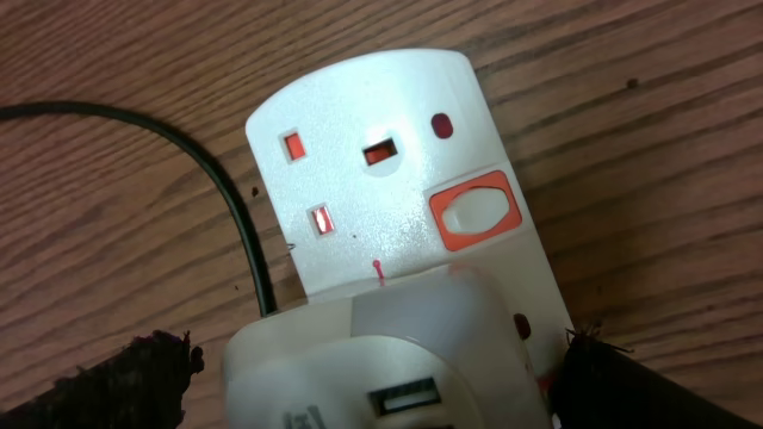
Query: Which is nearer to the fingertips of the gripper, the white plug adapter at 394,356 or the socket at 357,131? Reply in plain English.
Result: the white plug adapter
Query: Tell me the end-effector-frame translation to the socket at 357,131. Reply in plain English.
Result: The gripper should go 0.2 inches left, 1.9 inches up and 1.2 inches forward.
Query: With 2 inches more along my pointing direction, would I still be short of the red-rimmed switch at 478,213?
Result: No
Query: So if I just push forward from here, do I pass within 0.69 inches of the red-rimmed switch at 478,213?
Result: No
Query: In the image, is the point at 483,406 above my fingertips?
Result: No.
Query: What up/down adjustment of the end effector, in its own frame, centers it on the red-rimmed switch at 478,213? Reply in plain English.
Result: Go 1.2 inches up.
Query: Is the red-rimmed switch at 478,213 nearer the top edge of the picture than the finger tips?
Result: Yes.
